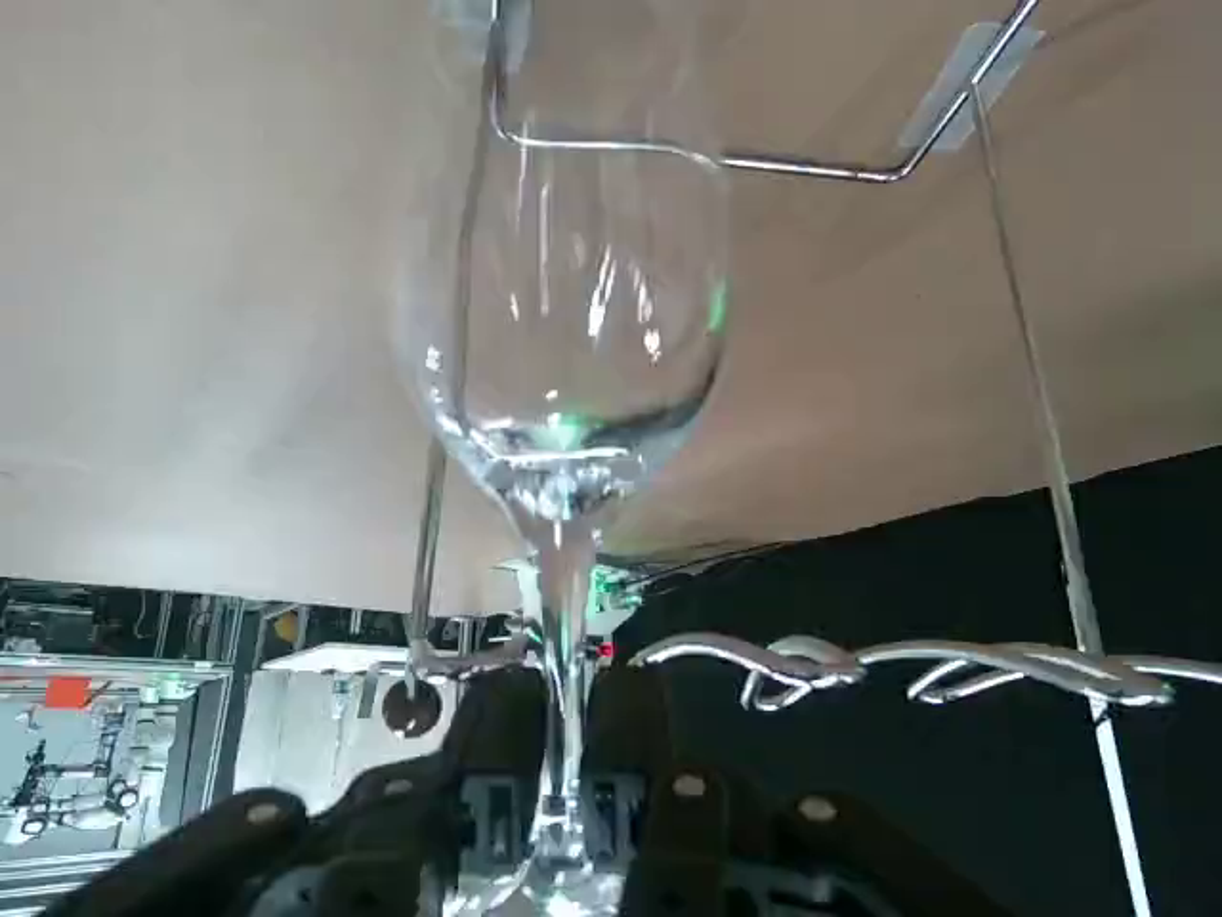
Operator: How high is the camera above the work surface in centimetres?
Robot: 25.7
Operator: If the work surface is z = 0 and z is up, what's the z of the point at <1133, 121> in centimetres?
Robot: 0.0
